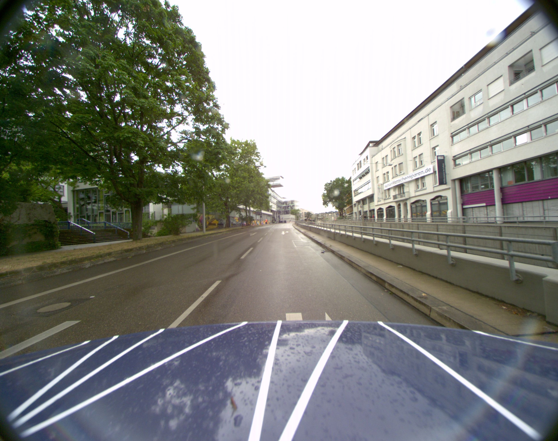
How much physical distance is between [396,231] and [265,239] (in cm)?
1289

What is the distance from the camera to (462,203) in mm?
24997

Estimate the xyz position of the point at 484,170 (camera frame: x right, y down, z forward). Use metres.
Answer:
(22.47, -5.78, 21.51)

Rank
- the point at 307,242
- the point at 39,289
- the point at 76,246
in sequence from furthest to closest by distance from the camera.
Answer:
the point at 76,246 > the point at 307,242 > the point at 39,289

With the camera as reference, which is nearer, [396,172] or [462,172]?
[462,172]

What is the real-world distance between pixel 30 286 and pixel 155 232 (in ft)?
71.8

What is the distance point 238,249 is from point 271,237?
7035 mm

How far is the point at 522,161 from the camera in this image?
18559mm

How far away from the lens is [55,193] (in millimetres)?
29514

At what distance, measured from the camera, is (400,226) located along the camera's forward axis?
61.3 ft

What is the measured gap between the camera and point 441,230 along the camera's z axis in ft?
45.0

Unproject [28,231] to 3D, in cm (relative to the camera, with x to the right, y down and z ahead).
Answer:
(-1725, 63, 1343)

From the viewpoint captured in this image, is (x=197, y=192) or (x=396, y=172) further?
(x=396, y=172)

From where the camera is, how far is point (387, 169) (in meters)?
40.4

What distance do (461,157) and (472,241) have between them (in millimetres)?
19147

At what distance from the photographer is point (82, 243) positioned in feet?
60.2

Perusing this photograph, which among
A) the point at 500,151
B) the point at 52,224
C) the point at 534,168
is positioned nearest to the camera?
the point at 52,224

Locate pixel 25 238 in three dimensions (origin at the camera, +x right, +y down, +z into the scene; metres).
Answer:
(-17.17, 1.09, 13.20)

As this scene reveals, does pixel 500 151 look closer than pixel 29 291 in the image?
No

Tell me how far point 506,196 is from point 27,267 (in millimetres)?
35252

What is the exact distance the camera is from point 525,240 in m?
8.99

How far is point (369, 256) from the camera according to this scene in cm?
721

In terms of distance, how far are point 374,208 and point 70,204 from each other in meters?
63.2
